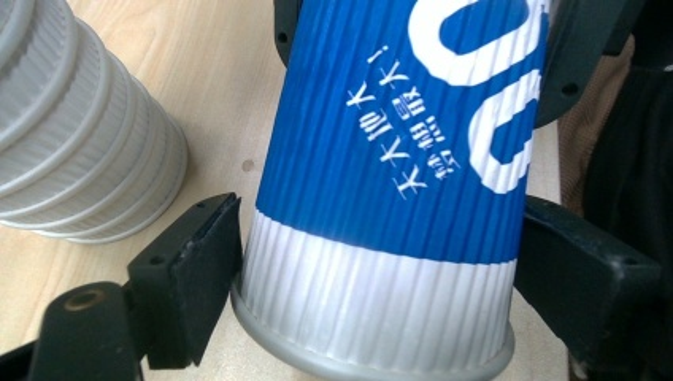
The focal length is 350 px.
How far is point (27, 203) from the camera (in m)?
0.12
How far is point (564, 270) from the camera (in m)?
0.07
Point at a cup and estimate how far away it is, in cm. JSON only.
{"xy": [372, 289], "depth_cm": 5.6}
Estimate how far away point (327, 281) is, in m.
0.06
